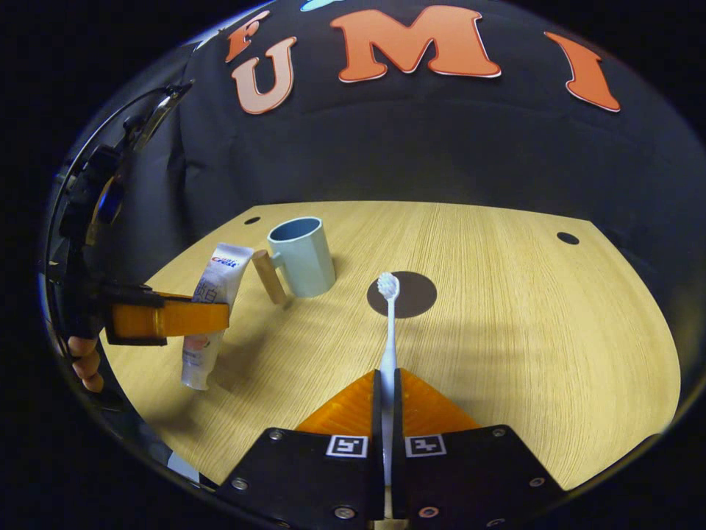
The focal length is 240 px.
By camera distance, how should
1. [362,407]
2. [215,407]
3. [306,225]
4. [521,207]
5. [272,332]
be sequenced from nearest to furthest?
[362,407], [215,407], [272,332], [306,225], [521,207]

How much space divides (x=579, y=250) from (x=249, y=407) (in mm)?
572

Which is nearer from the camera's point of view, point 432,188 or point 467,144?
point 467,144

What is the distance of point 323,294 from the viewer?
32.1cm

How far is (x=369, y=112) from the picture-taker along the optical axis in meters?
0.443

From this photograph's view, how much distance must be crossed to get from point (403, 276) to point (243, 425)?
0.292m

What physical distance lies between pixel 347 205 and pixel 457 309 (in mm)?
466

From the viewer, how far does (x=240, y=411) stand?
17.7 cm

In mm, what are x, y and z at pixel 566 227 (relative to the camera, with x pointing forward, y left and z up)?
(361, -468, 102)

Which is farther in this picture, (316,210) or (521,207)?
(316,210)

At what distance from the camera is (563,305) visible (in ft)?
0.682

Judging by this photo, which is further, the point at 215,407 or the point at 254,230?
the point at 254,230

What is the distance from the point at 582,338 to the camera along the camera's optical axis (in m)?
0.159

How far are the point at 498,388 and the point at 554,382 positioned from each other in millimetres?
62

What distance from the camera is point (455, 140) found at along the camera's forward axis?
1.341 ft

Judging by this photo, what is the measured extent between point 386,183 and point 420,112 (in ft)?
0.744

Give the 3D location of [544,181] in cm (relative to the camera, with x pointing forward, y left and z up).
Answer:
(36.3, -41.0, 21.8)

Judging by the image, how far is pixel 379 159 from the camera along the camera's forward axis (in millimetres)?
526

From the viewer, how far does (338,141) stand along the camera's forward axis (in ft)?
1.751

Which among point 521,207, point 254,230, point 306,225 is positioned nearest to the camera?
point 306,225

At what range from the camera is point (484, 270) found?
30.1 cm

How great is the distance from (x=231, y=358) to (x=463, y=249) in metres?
0.385

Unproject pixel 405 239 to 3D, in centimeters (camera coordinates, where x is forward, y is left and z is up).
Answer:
(41.4, -9.3, 5.2)
